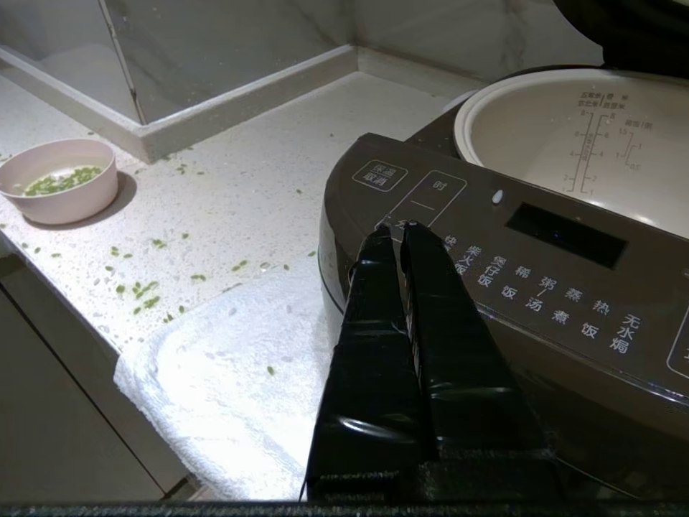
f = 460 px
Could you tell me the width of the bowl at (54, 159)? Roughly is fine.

5 inches

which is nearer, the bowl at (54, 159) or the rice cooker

the rice cooker

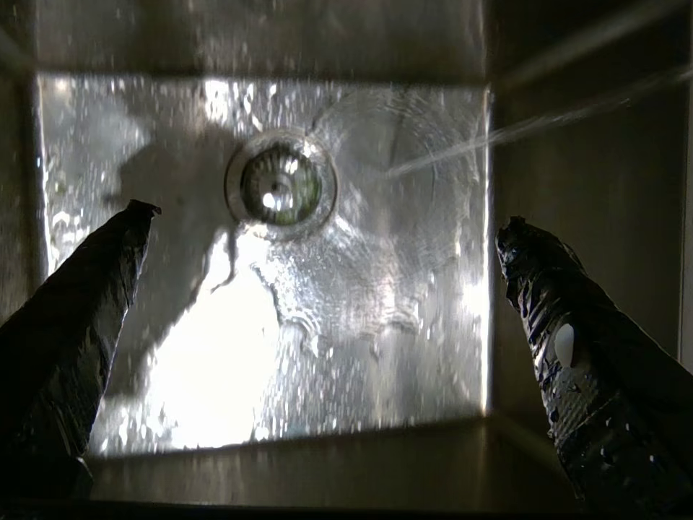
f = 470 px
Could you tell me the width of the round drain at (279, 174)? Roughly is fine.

5 inches

